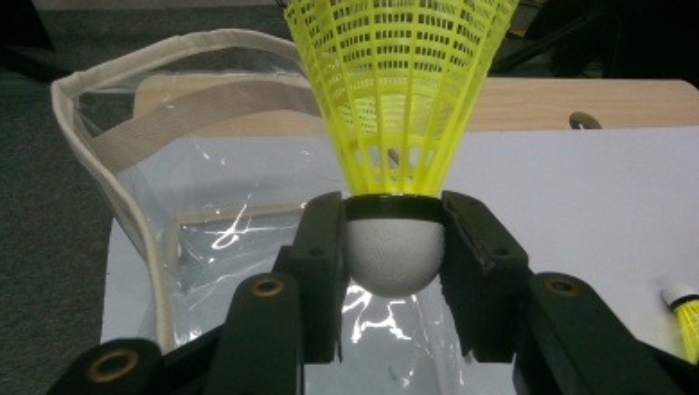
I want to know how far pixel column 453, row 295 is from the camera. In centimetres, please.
~9.1 centimetres

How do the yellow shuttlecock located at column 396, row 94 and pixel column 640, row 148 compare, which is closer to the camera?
the yellow shuttlecock located at column 396, row 94

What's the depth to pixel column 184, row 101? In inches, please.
~9.9 inches

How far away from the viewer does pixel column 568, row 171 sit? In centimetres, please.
~44.6 centimetres

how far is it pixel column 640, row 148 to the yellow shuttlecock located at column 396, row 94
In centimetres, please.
~53.4 centimetres

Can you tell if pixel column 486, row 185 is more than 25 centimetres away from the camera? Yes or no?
yes

